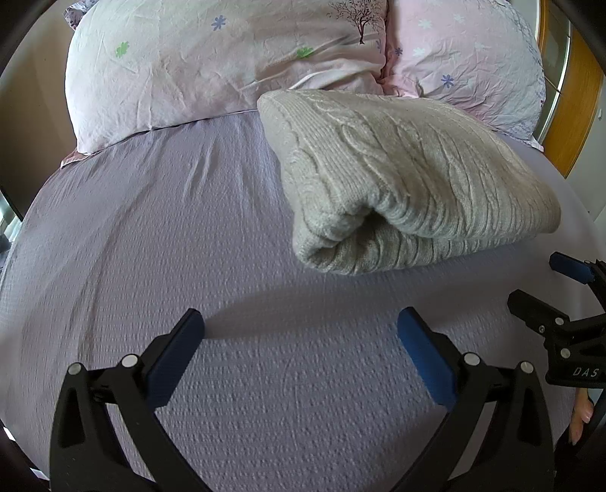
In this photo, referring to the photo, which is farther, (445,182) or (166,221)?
(166,221)

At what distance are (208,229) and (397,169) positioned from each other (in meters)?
0.13

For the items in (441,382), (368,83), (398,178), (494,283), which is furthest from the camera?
(368,83)

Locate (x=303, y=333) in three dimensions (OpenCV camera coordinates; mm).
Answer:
(1, 42, 114)

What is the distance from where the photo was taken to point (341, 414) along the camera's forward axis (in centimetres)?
8.9

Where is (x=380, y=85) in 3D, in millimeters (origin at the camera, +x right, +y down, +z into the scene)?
(120, -254, 278)

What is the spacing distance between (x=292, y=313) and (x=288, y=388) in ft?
0.13

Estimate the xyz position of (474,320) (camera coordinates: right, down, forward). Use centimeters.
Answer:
(10.8, 4.4, 11.4)

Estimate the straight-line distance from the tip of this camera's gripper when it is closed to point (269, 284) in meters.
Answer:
0.02

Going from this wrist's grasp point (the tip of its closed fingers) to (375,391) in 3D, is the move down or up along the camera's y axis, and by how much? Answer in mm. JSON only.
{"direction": "down", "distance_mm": 34}

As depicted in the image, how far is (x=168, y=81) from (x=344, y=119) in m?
0.26

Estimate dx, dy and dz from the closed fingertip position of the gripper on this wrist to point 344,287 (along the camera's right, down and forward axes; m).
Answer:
(0.024, -0.014, 0.000)

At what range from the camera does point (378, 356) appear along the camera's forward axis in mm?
106

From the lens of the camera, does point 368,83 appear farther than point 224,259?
Yes

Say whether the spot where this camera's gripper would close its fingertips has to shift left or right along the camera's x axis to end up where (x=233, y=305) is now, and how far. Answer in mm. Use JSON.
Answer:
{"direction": "left", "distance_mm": 38}

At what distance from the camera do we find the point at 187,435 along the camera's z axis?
78 millimetres

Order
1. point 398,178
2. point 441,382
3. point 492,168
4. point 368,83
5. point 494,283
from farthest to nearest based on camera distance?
point 368,83 → point 494,283 → point 492,168 → point 398,178 → point 441,382

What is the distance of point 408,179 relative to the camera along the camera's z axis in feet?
0.28

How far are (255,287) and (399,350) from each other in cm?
8.6

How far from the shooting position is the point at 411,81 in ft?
0.88

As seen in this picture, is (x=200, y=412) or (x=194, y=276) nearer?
(x=200, y=412)

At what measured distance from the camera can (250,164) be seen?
0.20m

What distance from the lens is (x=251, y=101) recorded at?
254 millimetres

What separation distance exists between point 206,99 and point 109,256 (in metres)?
0.22

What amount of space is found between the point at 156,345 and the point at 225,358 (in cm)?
4.0

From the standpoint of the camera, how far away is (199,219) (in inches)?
6.30

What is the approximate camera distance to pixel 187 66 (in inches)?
7.54
